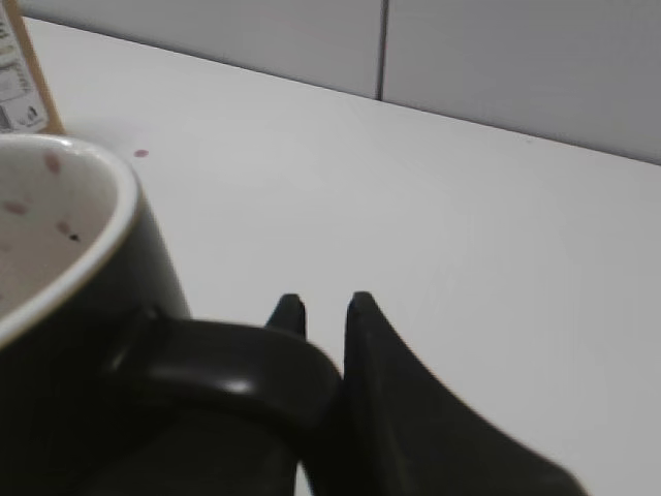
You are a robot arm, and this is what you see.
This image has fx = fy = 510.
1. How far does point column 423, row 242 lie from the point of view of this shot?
24.2 centimeters
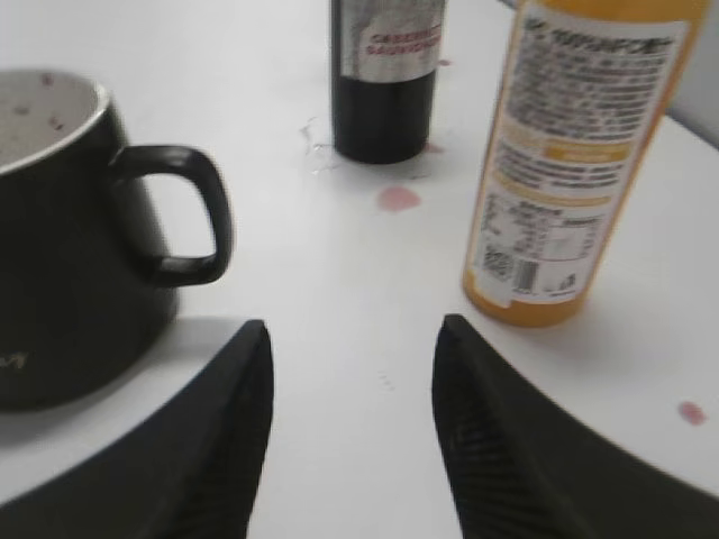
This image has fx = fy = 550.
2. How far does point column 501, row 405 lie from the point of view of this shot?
8.4 centimeters
